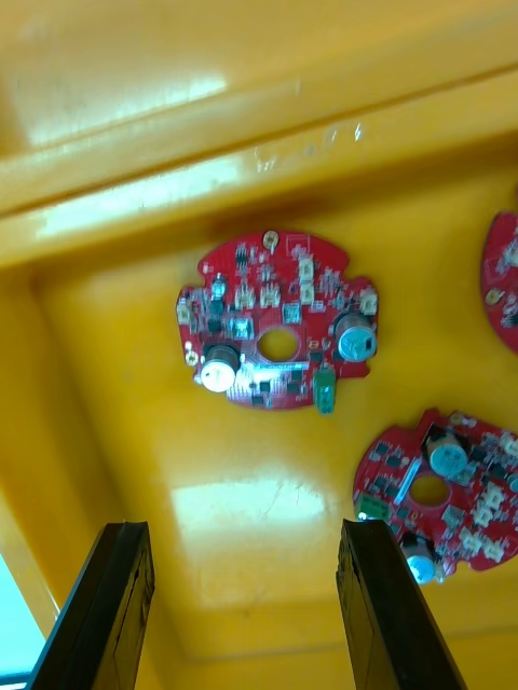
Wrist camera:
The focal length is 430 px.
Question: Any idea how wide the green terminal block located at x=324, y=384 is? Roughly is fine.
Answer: approximately 0.01 meters

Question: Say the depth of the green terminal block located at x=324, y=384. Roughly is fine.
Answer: approximately 0.20 meters

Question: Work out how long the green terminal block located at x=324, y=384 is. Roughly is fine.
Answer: approximately 0.02 meters

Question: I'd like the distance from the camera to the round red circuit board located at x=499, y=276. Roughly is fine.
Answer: approximately 0.17 meters

